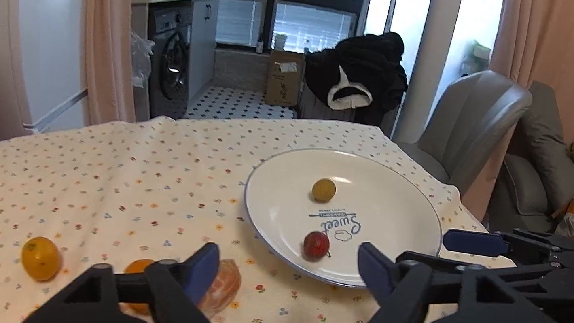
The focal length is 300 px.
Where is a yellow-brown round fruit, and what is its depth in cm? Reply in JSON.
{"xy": [323, 190], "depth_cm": 33.2}
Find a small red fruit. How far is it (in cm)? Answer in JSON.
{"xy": [316, 245], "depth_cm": 25.9}
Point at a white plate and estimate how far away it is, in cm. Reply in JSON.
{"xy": [390, 190], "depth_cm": 35.6}
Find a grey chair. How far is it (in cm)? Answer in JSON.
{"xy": [475, 125], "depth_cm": 95.9}
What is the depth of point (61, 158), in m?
0.337
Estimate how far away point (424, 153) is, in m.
1.215
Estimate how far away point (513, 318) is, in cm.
5.3
